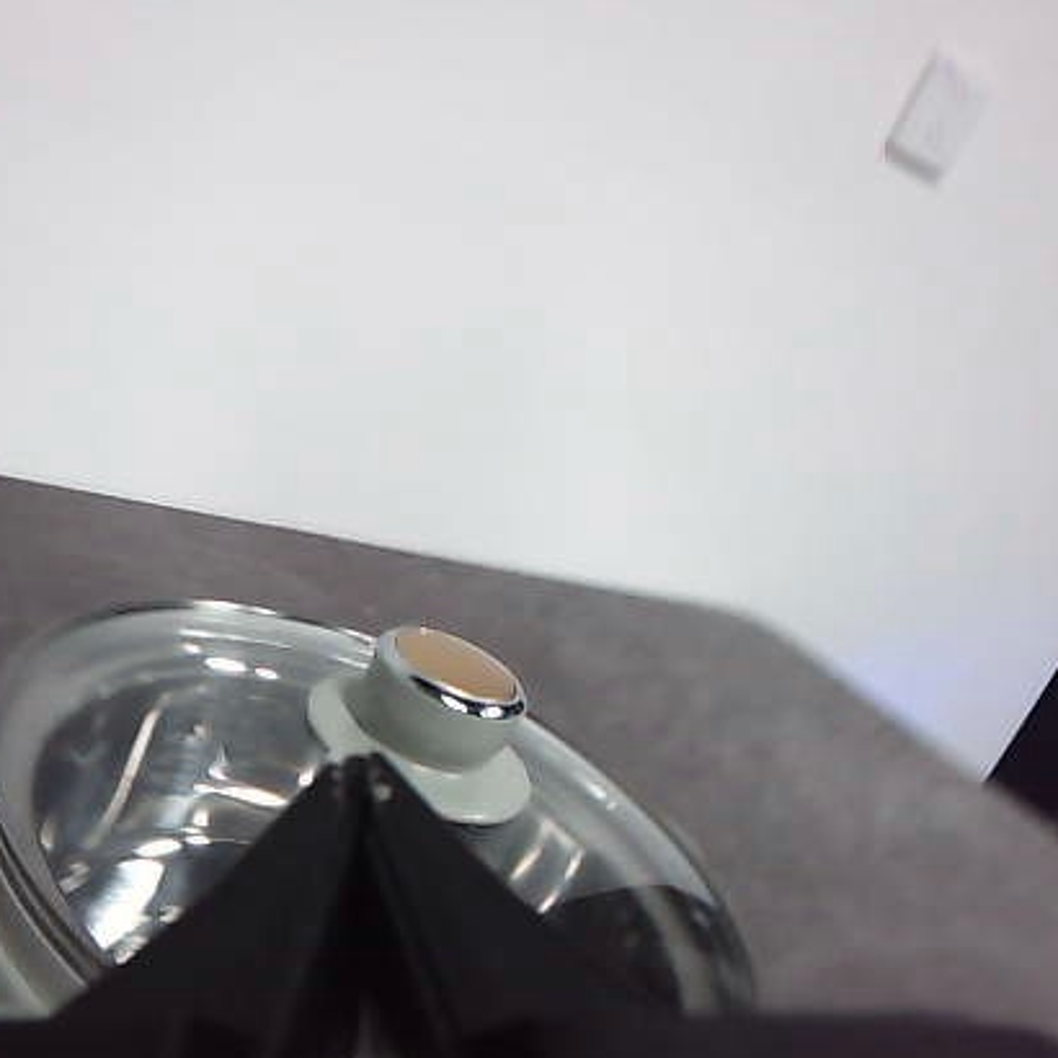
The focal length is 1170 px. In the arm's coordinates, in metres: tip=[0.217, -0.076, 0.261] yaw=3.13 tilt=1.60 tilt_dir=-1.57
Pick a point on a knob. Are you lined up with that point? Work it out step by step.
Knob: pixel (442, 700)
Spot straight below the gripper: below the image
Gap right in the image ≈ 0.046 m
Gap up in the image ≈ 0.172 m
Image right, in the arm's axes = (cos(yaw), sin(yaw)) = (cos(3.13), sin(3.13)) = (-1.000, 0.012)
Image up, in the arm's axes = (-sin(yaw), cos(yaw)) = (-0.012, -1.000)
Move = gap right × image right + gap up × image up = 0.046 × (-1.000, 0.012) + 0.172 × (-0.012, -1.000) = (-0.048, -0.171) m
Goal = tip + move = (0.217, -0.076) + (-0.048, -0.171) = (0.169, -0.247) m
Length of the move = √((-0.048)² + (-0.171)²) = 0.178 m
Lined up (within 0.02 m)? 0.178 ≥ 0.02, so no
